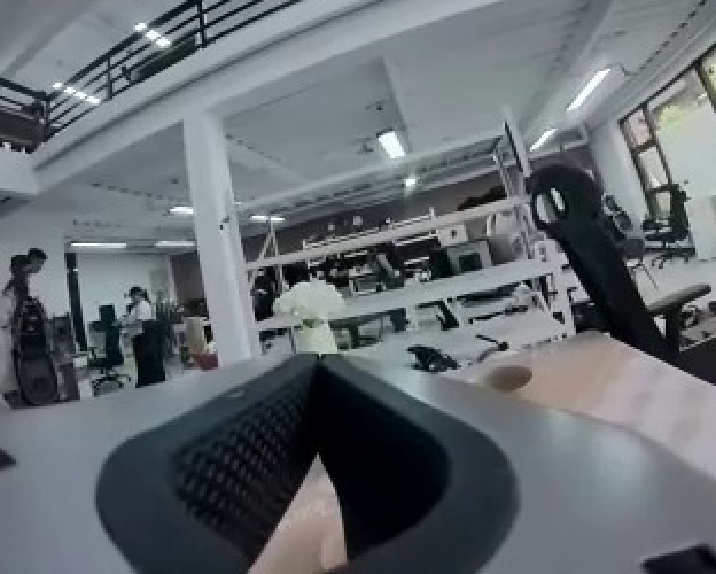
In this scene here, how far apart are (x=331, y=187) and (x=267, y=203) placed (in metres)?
0.46

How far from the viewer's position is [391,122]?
3.78 m

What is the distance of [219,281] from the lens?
2.29 meters

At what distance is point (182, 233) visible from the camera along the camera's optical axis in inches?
199.50

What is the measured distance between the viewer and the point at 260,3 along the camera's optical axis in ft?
7.23

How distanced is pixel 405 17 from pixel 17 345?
4.02 m

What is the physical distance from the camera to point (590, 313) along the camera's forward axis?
2.37 metres

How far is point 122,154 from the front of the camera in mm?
2550

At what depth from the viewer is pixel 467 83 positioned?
3.13m

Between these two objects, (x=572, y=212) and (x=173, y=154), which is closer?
(x=572, y=212)

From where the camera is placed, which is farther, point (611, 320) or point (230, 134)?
point (230, 134)

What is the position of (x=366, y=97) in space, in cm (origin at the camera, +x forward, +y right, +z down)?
(305.3, 10.7, -184.3)

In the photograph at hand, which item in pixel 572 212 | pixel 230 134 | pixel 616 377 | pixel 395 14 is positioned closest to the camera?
pixel 616 377

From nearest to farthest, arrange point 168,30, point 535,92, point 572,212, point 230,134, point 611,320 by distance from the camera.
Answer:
1. point 572,212
2. point 611,320
3. point 168,30
4. point 230,134
5. point 535,92

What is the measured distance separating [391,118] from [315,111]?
1006 millimetres

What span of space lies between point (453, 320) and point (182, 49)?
3.38 m

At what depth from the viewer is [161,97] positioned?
2.22m

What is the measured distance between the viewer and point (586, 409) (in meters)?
0.47

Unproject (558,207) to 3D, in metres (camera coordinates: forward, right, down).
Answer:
(0.818, 0.519, -0.177)

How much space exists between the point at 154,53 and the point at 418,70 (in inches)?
101.23

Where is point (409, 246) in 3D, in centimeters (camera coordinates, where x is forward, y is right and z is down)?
(661.0, 98.9, -74.1)

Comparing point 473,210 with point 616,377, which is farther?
point 473,210

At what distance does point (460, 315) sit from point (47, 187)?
4.22 metres
